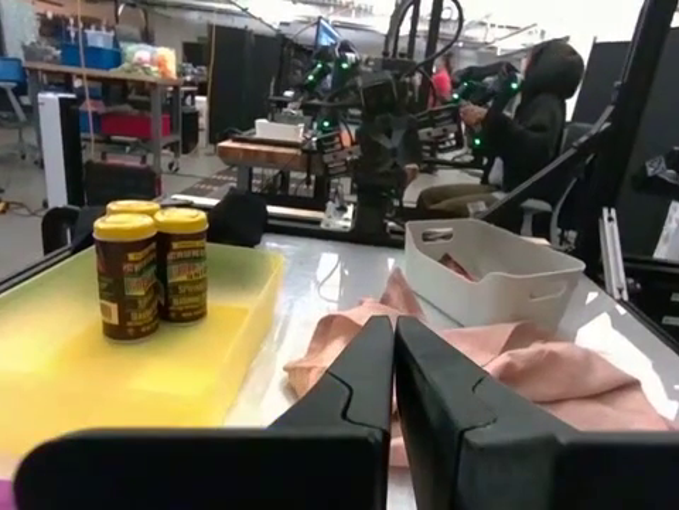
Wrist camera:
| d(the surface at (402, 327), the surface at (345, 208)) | 801 mm |
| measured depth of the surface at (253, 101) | 4140 mm |
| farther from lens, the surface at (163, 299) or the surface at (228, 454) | The surface at (163, 299) |
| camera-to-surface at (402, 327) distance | 96 mm |
